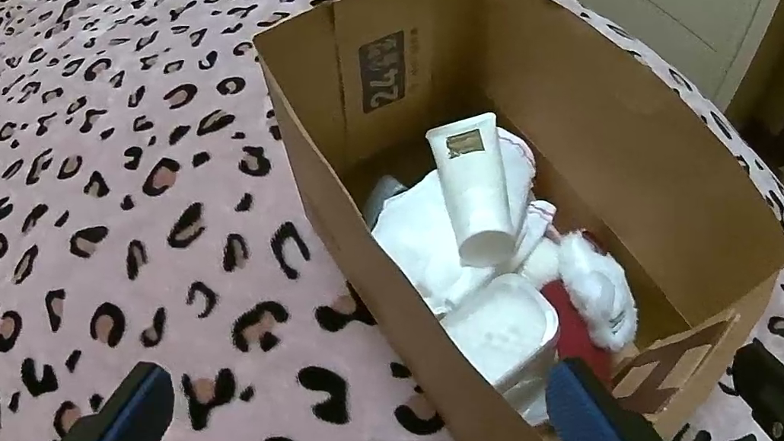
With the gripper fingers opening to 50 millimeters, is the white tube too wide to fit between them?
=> No
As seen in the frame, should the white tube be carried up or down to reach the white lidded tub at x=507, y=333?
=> down
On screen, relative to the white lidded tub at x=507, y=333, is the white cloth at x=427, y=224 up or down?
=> up
